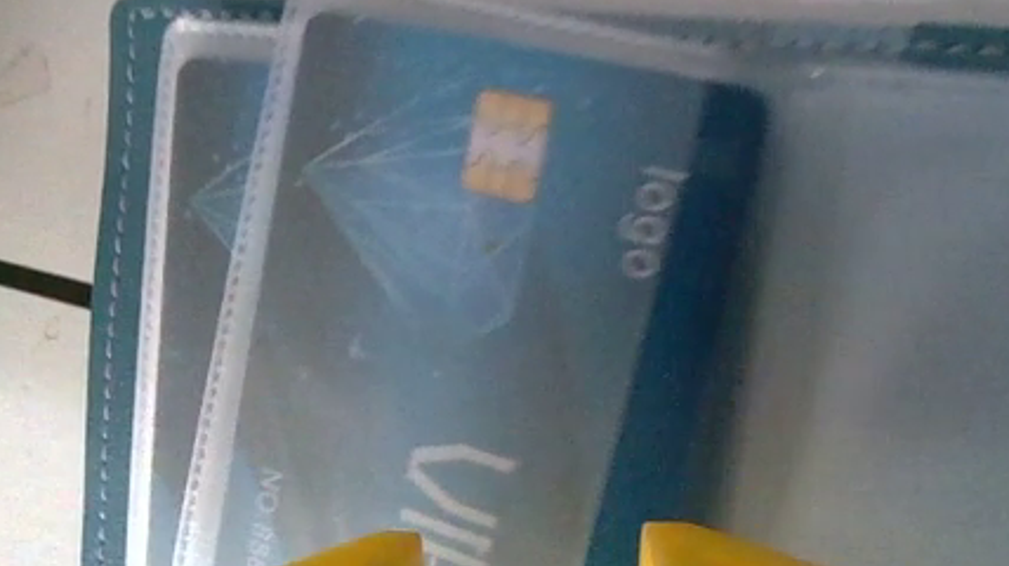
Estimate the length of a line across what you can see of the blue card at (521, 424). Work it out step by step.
Actual size ≈ 5.5 cm
Edges: (247, 374), (690, 456)
Size in pixels = sqrt((690 - 247)^2 + (456 - 374)^2) = 451 px
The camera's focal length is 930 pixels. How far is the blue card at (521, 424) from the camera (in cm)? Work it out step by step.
Distance = focal length * actual size / size in pixels = 930 * 5.5 / 451 = 11.3 cm
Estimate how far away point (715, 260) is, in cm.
10.0
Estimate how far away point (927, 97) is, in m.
0.097
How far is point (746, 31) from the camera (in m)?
0.104
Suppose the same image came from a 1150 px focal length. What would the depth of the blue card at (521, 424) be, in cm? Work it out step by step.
Distance = focal length * actual size / size in pixels = 1150 * 5.5 / 451 = 14.0 cm
